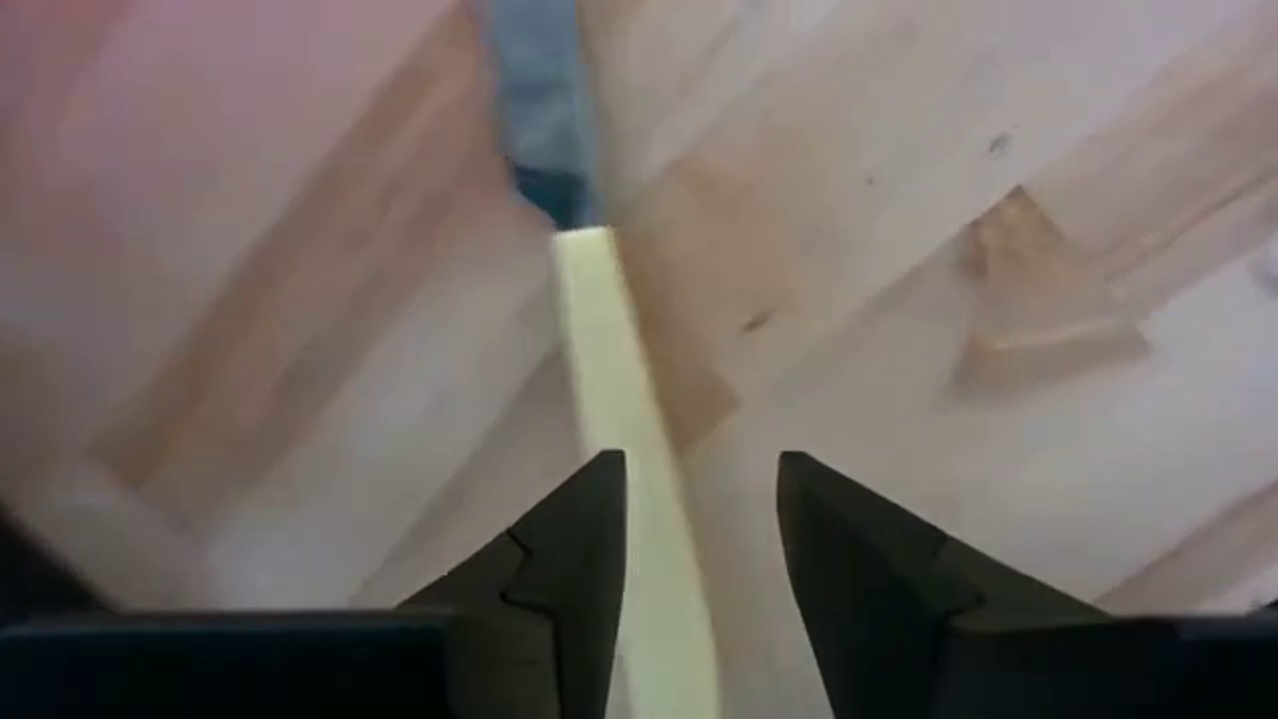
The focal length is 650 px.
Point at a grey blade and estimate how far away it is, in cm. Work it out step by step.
Position in the image: (534, 32)
Endpoints: (501, 118), (592, 106)
Span in the image = √((592 - 501)² + (118 - 106)²) = 92 px
Actual span ≈ 1.7 cm
Depth = focal length · actual span / span in the image = 650 · 1.7 / 92 = 12.0 cm
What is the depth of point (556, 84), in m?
0.116
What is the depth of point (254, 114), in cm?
12.4
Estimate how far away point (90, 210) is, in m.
0.134
